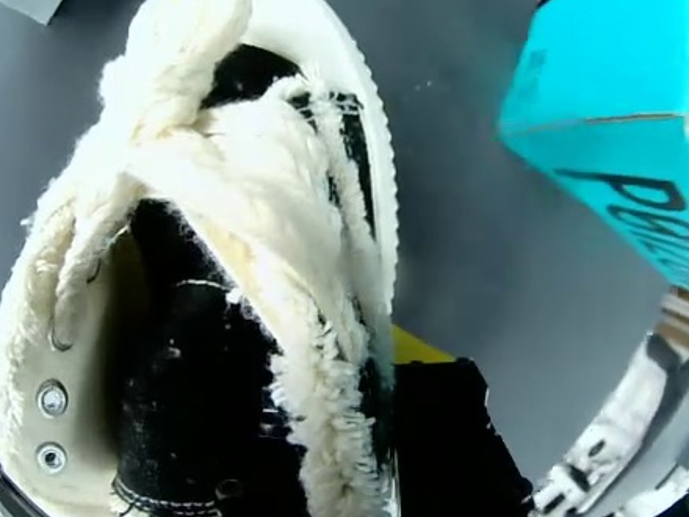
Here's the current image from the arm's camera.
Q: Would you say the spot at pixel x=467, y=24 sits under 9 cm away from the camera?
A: no
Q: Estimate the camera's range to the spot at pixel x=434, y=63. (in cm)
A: approximately 19.3 cm
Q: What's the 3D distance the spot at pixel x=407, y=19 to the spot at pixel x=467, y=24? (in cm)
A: approximately 4.7 cm
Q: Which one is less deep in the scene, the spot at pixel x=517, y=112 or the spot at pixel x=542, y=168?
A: the spot at pixel x=517, y=112
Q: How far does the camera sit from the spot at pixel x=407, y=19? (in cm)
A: approximately 18.2 cm
